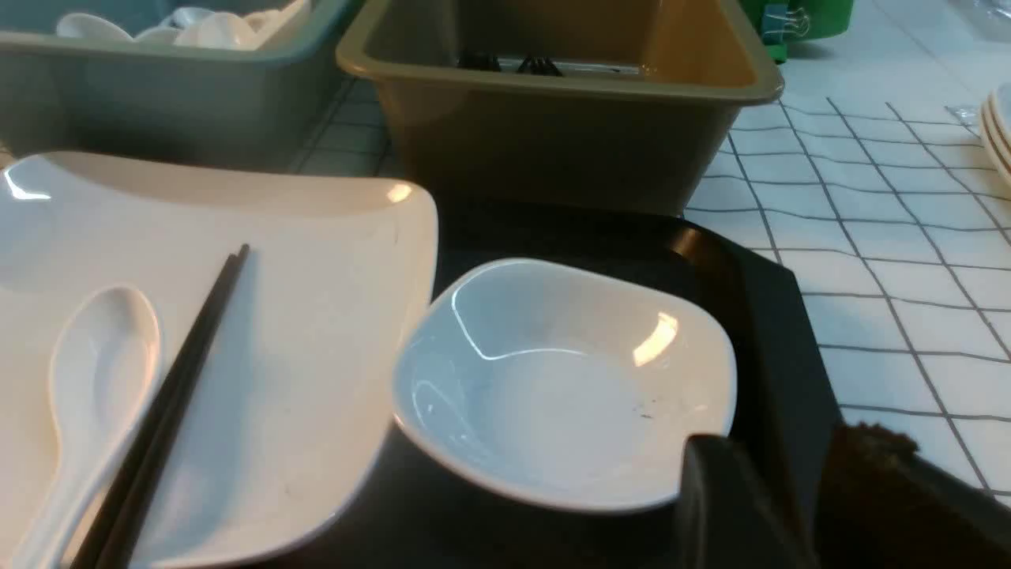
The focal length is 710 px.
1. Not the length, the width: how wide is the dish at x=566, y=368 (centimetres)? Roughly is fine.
I'd put it at 13 cm.
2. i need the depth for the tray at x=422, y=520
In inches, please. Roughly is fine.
Close to 10 in.
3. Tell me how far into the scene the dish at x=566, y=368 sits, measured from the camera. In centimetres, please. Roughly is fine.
About 32 cm.
